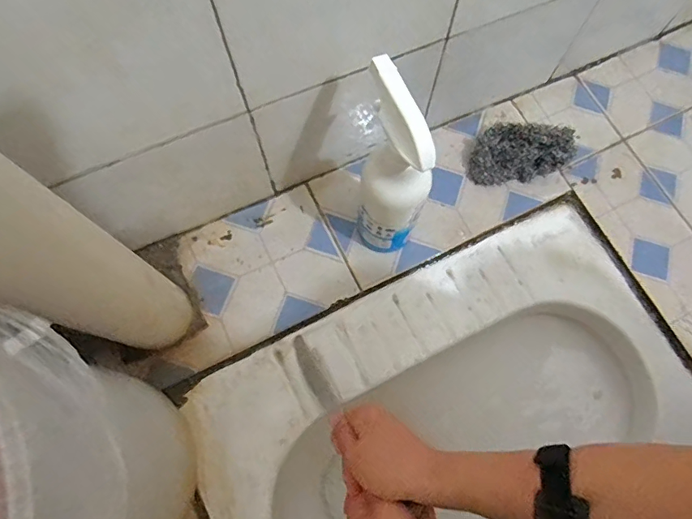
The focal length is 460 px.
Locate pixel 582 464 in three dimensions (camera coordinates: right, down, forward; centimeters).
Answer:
(16.6, 14.4, 31.1)

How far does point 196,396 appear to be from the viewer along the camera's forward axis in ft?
1.598

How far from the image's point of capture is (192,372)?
1.624 ft

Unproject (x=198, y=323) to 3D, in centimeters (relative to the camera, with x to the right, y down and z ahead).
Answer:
(-15.7, 6.9, 50.8)

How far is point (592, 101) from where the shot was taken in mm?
597

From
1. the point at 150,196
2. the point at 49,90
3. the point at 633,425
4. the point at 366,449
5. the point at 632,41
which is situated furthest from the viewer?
the point at 632,41

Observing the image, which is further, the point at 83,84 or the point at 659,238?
the point at 659,238

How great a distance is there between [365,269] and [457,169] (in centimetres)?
17.6

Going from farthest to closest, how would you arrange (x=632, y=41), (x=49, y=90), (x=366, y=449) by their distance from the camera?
1. (x=632, y=41)
2. (x=366, y=449)
3. (x=49, y=90)

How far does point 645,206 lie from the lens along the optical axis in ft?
1.793

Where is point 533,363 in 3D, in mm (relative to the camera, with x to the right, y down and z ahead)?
(239, 133, 568)

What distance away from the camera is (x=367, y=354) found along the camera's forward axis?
0.502 metres

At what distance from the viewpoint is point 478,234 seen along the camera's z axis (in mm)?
544

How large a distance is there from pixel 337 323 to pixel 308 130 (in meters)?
0.209

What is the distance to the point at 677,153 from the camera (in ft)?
1.866

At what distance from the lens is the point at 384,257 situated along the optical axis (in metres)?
0.532

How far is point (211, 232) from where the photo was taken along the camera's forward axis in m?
0.540

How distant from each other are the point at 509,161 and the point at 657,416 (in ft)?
1.116

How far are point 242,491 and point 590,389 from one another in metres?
0.411

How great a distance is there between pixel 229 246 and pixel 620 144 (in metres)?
0.508

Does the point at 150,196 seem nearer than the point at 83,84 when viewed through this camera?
No

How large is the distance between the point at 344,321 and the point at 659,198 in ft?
1.391

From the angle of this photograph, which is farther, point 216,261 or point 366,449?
point 216,261
